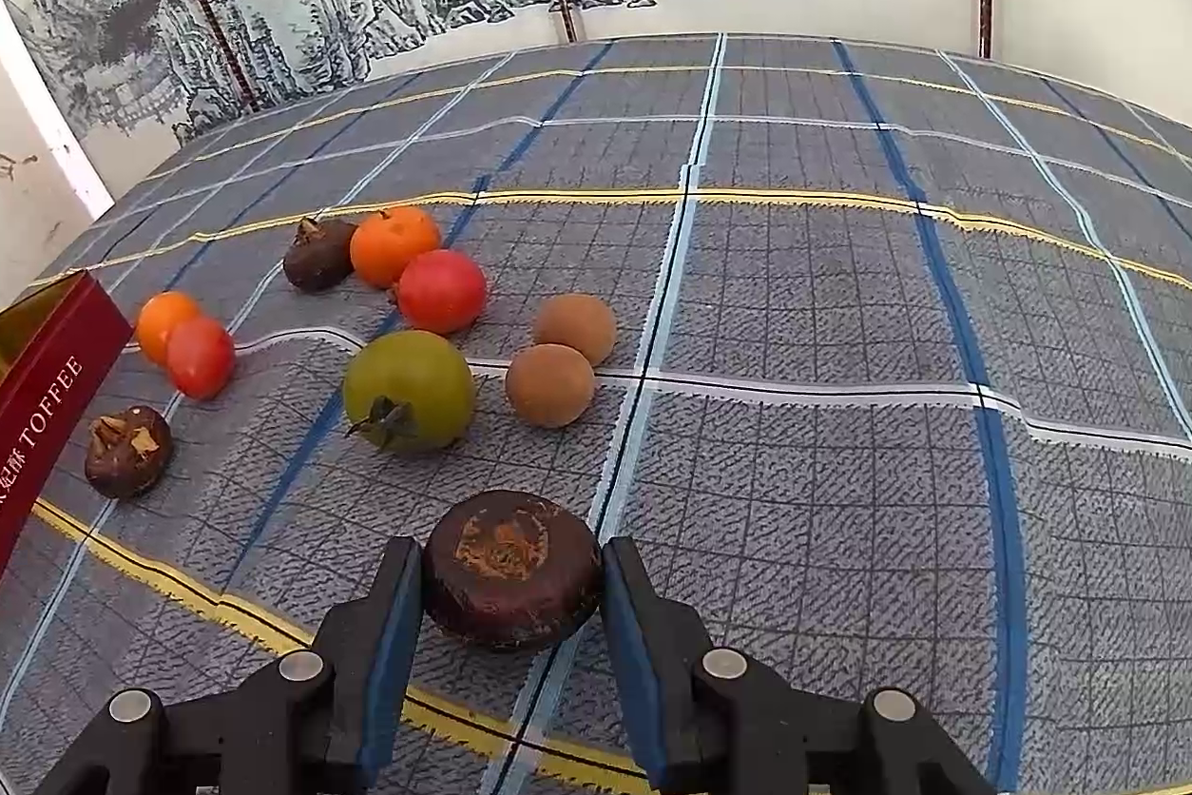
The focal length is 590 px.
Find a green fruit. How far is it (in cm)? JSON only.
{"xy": [411, 396], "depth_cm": 15.5}
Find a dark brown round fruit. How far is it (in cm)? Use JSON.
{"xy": [511, 567], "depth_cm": 10.9}
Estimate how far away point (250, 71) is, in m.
0.709
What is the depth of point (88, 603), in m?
0.167
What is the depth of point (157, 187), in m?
0.579
